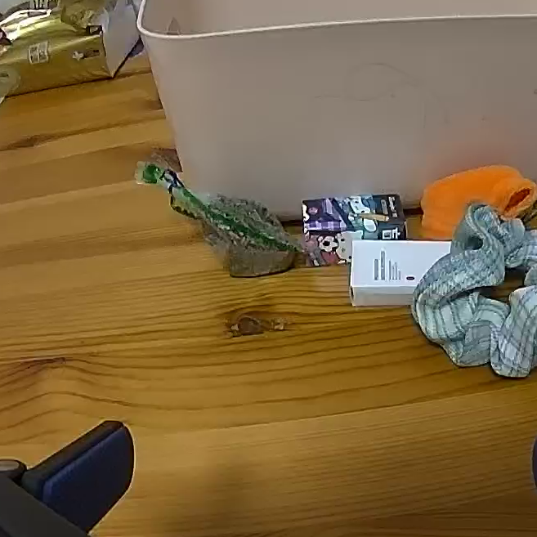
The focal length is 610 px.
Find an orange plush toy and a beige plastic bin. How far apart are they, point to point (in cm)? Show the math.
Orange plush toy: at (499, 185), depth ~ 27.5 cm
Beige plastic bin: at (350, 60), depth ~ 24.9 cm
Difference in the image plane ~ 8.6 cm
Depth difference = 27.5 - 24.9 = 2.6 cm
Distance = sqrt(difference in the image plane**2 + depth difference**2) = sqrt(8.6**2 + 2.6**2) = 9.0 cm
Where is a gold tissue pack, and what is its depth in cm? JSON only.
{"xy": [69, 27], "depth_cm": 47.1}
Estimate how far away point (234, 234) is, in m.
0.274
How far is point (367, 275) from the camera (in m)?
0.276
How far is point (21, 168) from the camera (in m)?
0.399
